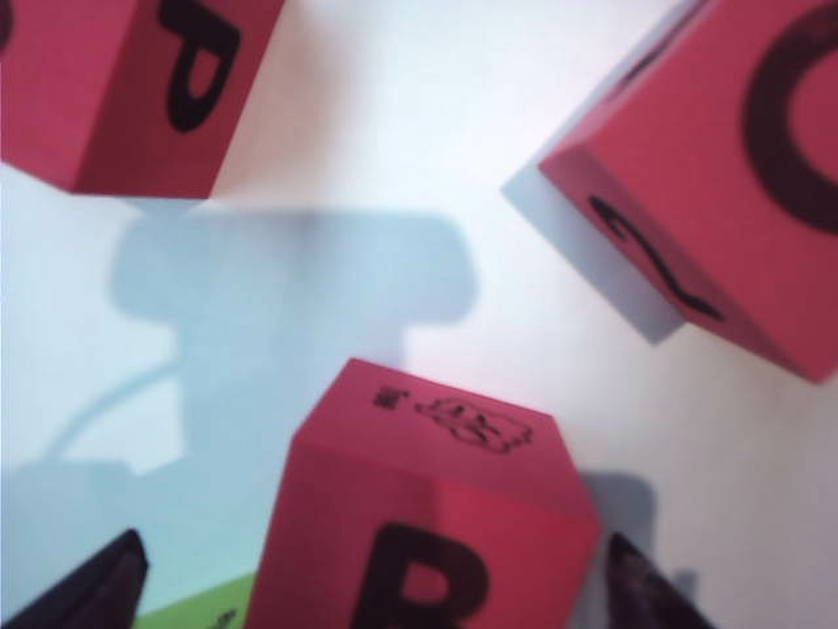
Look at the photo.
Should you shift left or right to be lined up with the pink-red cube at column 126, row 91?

left

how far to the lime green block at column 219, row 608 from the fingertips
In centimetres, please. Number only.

7.1

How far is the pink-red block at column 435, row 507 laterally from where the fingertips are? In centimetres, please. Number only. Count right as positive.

1.0

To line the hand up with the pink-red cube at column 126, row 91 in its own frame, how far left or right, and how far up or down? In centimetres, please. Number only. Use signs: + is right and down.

-3.7, -6.5

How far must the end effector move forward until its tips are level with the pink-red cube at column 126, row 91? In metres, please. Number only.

0.030

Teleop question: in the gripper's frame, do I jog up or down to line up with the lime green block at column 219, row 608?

down

